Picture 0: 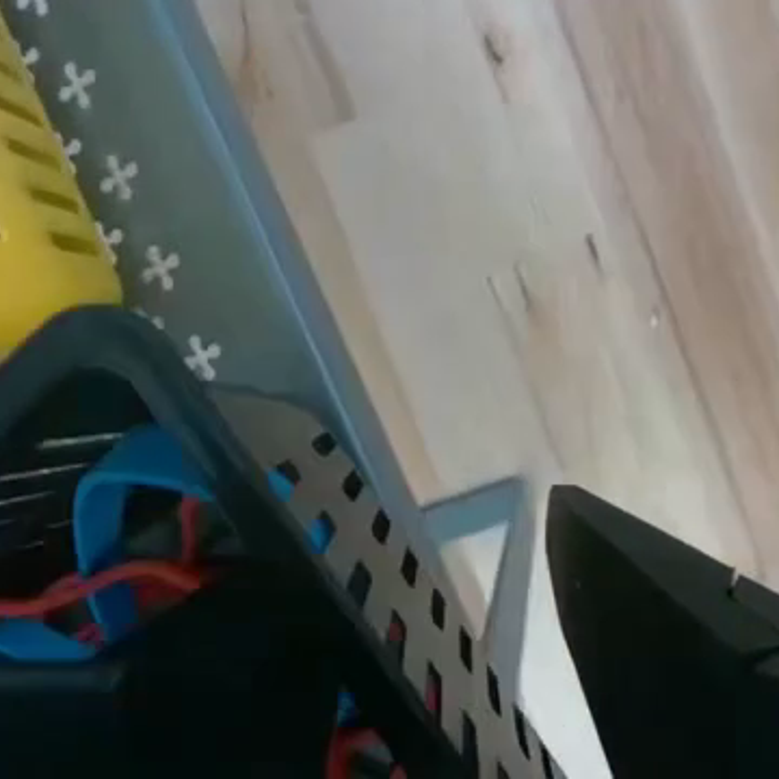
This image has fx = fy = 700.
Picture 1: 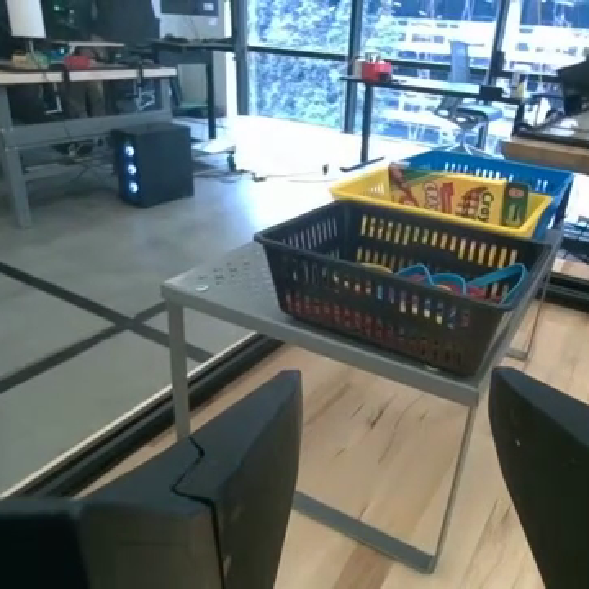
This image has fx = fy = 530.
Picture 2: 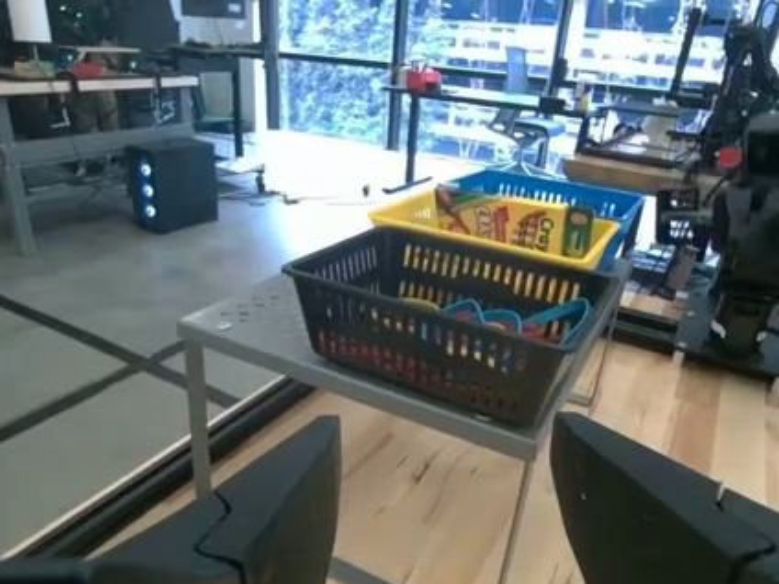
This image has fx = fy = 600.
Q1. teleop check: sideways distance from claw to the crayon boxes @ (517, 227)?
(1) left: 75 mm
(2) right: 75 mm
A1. 2

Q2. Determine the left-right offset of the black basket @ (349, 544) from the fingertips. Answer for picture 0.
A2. left: 16 mm

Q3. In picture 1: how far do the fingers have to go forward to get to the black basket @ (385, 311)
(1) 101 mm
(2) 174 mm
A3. 2

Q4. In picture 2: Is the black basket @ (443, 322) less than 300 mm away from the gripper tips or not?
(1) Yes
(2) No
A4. 1

